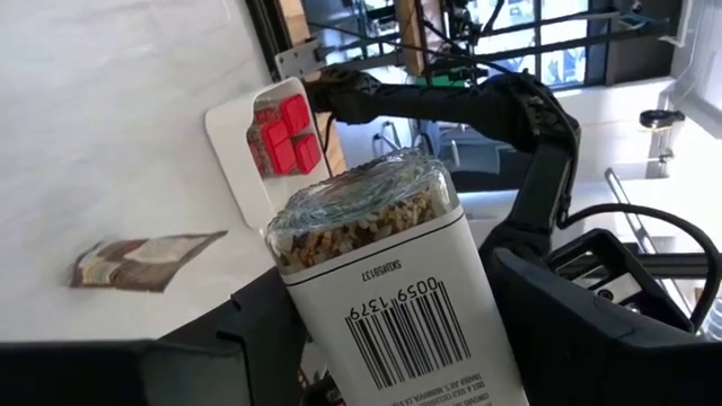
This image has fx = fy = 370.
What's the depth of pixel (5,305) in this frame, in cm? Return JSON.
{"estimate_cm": 26.8}
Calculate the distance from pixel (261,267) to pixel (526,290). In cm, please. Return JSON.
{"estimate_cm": 50.8}
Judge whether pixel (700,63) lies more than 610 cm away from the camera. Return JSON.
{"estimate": false}
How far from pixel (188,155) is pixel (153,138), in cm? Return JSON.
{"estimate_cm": 4.8}
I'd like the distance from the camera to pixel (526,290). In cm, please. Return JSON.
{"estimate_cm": 8.2}
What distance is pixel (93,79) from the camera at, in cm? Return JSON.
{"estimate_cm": 34.0}
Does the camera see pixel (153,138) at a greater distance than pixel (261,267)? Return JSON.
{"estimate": false}
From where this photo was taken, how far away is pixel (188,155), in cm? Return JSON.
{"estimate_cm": 43.8}
